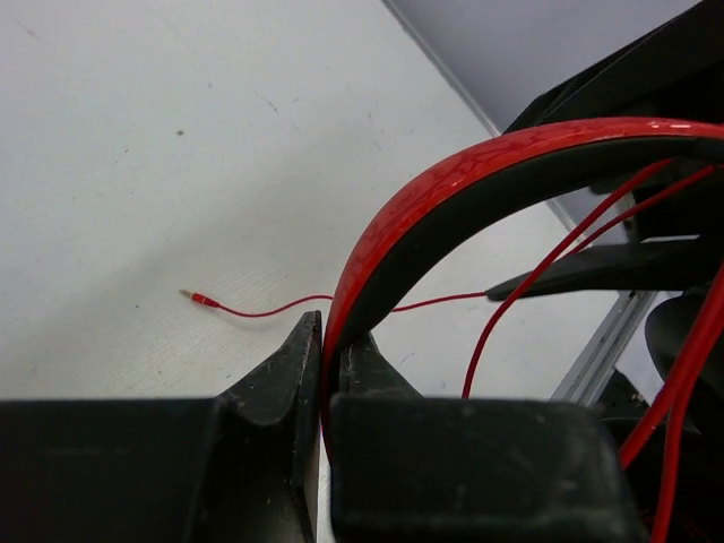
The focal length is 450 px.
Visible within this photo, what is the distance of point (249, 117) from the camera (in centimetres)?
48.6

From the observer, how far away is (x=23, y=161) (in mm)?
377

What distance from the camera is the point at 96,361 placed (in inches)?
13.83

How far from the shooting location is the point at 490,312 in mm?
531

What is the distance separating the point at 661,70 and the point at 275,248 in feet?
1.15

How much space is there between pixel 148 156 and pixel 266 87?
164mm

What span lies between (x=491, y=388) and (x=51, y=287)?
0.44m

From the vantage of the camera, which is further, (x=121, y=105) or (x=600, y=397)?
(x=600, y=397)

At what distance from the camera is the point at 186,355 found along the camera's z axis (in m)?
0.38

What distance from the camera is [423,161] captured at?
57.0 centimetres

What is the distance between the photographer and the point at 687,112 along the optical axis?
0.17 m

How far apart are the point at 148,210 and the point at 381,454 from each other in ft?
1.40

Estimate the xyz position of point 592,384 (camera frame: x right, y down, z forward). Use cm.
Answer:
(30.0, 13.6, 55.3)

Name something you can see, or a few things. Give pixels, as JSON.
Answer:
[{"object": "thin red cable", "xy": [523, 287]}]

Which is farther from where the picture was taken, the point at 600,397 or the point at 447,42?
the point at 447,42

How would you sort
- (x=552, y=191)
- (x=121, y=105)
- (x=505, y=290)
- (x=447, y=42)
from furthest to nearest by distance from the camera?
(x=447, y=42) → (x=121, y=105) → (x=505, y=290) → (x=552, y=191)

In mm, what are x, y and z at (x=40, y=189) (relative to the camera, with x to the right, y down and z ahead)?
(-268, -74, 375)

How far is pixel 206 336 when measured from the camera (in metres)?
0.39
